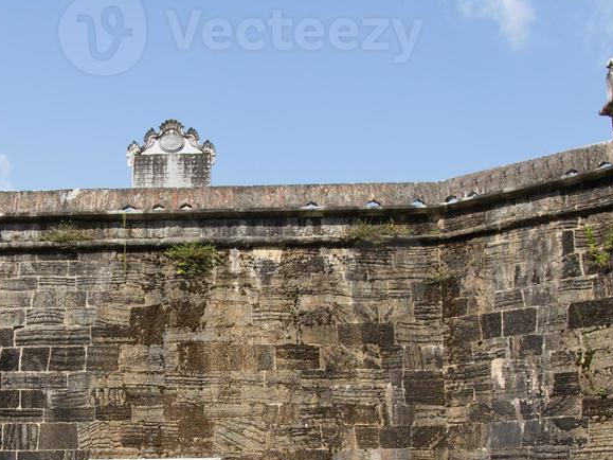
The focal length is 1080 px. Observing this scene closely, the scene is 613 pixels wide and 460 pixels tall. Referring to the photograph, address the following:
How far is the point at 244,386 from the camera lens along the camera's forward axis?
940cm

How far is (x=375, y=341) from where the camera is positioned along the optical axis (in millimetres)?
9605

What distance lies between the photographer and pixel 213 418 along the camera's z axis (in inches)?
366

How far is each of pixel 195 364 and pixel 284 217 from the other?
5.16ft

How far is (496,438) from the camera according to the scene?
9.00 m

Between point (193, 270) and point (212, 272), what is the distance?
0.17 metres

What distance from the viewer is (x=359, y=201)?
9923mm

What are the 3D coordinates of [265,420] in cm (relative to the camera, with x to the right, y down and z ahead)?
(-36, 166, 931)

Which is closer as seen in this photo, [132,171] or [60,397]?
[60,397]

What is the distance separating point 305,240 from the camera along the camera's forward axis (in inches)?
388

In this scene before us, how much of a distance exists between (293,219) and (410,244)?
1067mm

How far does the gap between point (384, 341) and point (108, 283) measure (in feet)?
8.29

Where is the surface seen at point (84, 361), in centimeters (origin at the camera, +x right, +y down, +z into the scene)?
(-197, 117, 937)

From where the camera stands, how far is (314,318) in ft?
31.7

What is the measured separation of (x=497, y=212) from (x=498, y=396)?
5.29ft

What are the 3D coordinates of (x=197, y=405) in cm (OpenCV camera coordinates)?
(-96, 154, 932)

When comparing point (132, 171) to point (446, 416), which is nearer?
point (446, 416)

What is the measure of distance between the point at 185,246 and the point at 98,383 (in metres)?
1.48

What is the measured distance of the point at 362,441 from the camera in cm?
929

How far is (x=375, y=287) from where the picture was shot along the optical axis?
9758 mm
